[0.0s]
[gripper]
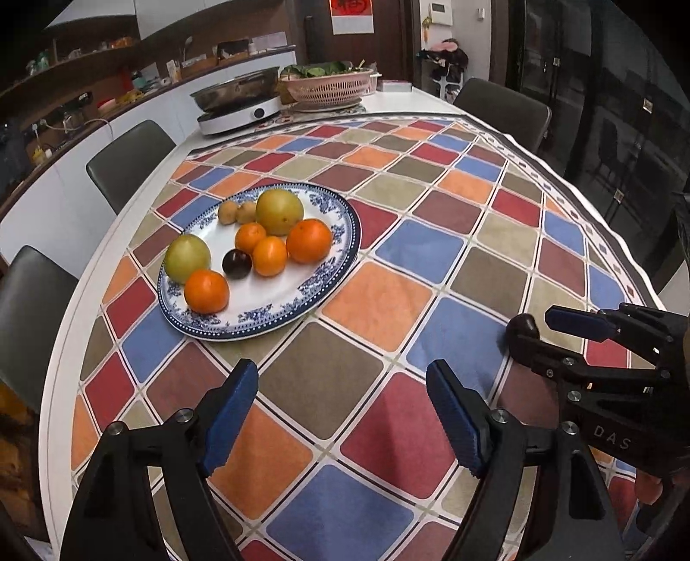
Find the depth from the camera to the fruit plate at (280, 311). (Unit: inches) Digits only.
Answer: 7.7
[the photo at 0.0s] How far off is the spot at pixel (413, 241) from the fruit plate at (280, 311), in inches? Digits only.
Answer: 5.6
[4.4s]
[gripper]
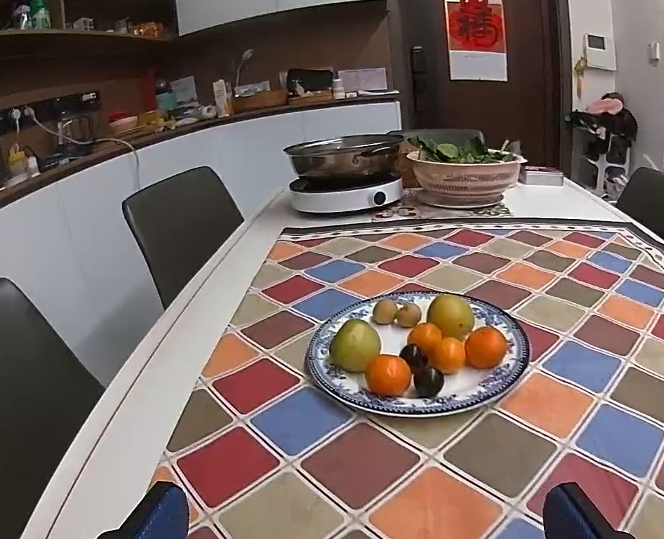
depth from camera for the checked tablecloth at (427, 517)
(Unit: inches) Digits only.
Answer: 9.6
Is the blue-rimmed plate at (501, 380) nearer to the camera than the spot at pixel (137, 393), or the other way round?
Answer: blue-rimmed plate at (501, 380)
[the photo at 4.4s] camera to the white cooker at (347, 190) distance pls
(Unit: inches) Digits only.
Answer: 34.0
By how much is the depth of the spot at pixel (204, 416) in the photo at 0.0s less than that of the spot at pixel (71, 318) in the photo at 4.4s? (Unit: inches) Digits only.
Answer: 35.3
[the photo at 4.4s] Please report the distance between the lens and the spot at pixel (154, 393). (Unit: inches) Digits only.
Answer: 16.4
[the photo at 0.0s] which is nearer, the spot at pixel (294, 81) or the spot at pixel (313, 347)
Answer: spot at pixel (313, 347)
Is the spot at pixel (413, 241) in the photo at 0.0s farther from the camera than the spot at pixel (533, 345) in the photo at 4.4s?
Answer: No
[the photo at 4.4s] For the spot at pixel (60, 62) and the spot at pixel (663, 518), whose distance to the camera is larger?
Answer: spot at pixel (60, 62)
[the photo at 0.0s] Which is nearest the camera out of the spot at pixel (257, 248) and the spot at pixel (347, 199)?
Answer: spot at pixel (257, 248)
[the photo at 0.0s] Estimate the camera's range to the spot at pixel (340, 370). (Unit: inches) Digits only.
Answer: 7.0
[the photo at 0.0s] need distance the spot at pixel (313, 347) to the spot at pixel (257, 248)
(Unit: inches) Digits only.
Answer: 3.8
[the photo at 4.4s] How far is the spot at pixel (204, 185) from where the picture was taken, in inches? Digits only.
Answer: 42.5
